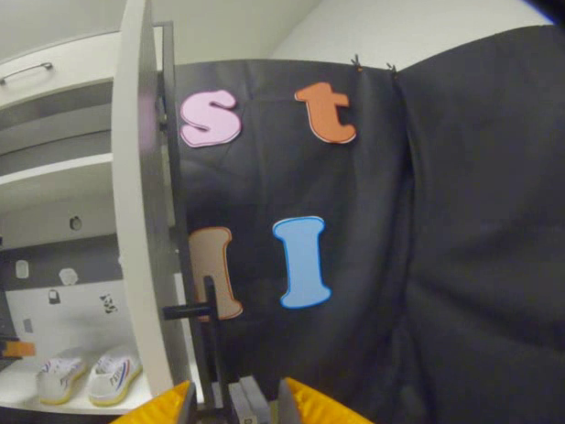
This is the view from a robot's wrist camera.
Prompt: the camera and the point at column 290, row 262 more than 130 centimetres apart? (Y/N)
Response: N.

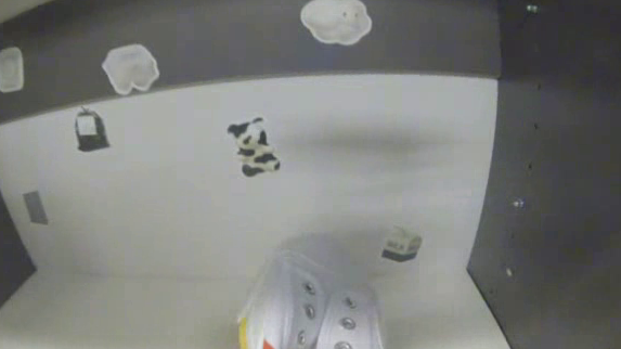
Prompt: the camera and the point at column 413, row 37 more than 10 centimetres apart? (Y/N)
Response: Y.

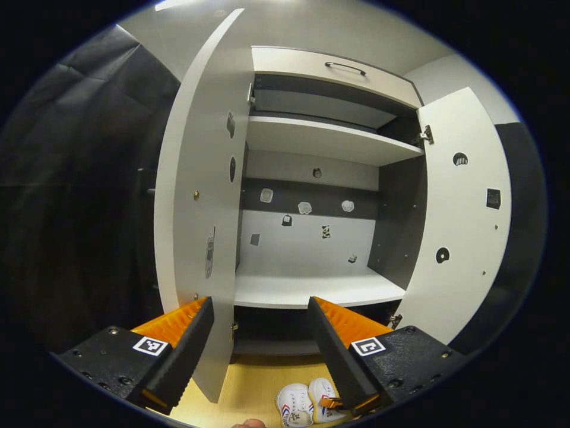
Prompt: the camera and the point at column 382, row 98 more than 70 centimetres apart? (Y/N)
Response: N.

